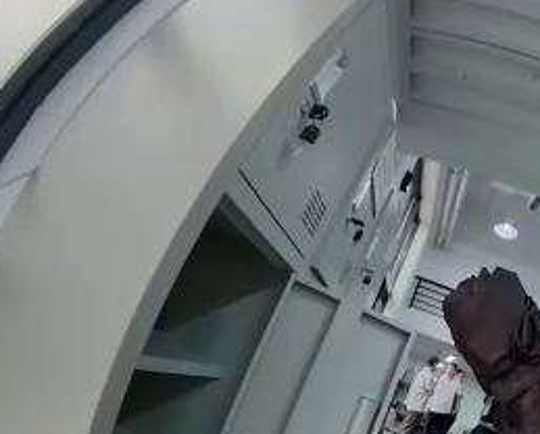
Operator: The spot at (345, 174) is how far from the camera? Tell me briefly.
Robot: Its depth is about 61.7 cm.
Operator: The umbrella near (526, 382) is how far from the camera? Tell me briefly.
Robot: Its depth is about 15.3 cm.
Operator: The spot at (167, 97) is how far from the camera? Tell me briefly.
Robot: Its depth is about 47.0 cm.
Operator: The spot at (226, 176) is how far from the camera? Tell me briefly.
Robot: Its depth is about 36.6 cm.
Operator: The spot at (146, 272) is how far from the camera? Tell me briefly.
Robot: Its depth is about 31.4 cm.
